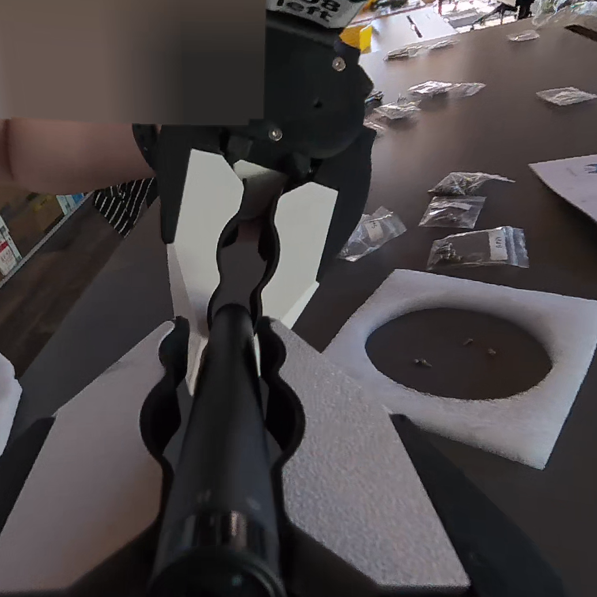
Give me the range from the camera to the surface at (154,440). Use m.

0.091

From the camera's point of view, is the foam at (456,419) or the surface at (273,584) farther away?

foam at (456,419)

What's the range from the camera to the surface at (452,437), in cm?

22.2

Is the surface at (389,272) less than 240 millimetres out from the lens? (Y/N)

N

